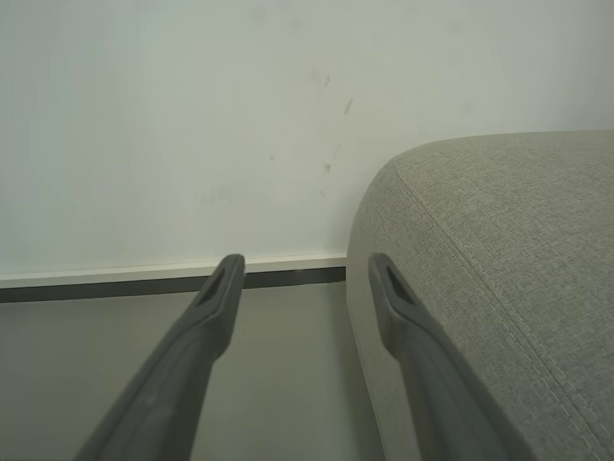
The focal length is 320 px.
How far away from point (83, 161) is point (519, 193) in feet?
1.814

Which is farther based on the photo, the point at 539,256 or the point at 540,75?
the point at 540,75

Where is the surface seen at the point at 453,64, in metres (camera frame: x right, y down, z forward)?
(0.202, -0.228, 0.430)

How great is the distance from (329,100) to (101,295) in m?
0.554

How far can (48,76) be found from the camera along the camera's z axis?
41.1cm

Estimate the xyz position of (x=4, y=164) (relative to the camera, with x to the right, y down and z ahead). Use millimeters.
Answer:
(-450, -98, 463)

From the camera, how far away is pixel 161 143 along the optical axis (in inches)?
18.32

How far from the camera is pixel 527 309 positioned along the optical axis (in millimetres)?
154

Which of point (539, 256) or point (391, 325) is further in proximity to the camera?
point (539, 256)

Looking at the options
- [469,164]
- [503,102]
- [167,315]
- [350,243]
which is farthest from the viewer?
[167,315]

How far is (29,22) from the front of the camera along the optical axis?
1.245 feet

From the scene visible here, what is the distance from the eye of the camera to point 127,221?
52.6 cm

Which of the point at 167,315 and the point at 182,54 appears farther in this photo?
the point at 167,315

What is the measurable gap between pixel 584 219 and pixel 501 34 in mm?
355

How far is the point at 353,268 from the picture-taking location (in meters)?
0.380

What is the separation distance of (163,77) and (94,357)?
0.443 m

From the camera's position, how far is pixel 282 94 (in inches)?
17.34

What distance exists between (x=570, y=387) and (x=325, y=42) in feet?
1.419

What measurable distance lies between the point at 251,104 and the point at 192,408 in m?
0.437

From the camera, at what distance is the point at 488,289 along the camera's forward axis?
0.175 metres

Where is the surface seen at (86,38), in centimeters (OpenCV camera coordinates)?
(-27.1, -23.6, 39.4)

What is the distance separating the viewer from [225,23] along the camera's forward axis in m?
0.396

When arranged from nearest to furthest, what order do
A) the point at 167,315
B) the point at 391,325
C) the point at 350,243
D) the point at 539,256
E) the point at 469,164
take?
1. the point at 391,325
2. the point at 539,256
3. the point at 469,164
4. the point at 350,243
5. the point at 167,315
